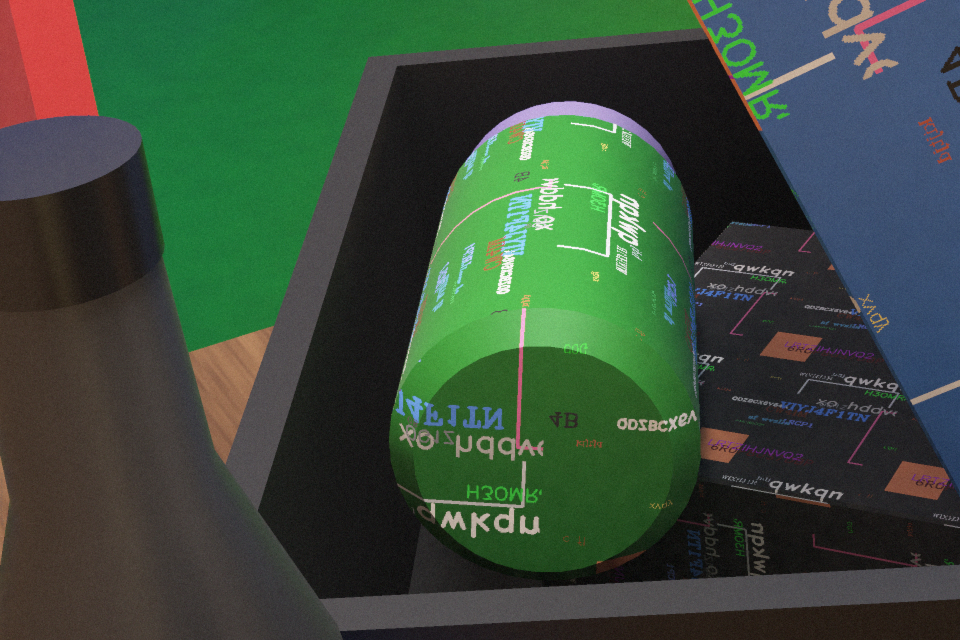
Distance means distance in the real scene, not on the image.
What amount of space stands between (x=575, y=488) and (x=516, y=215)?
72mm

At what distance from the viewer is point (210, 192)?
275.8 cm

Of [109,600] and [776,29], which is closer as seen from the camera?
[109,600]

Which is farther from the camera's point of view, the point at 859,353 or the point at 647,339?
the point at 859,353

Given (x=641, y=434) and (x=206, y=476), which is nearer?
(x=206, y=476)

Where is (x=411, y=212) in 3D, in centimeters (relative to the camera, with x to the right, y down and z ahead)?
(-2.1, -3.4, 63.1)

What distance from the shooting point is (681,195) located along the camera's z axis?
20.71 inches

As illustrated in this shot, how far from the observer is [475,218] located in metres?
0.482

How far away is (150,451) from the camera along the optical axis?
0.964 feet

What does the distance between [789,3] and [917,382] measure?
3.34 inches

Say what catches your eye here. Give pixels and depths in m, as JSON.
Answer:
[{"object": "jar", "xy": [554, 351], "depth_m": 0.420}]

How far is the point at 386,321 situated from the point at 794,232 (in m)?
0.124

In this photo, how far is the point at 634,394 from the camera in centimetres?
42.3

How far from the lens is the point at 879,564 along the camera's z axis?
1.539ft

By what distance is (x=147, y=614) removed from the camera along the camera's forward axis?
0.298m

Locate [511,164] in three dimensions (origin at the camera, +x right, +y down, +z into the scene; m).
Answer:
(0.008, -0.039, 0.503)

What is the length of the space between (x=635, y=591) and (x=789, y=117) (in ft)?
0.300

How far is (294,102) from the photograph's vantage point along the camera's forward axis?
3.025 meters
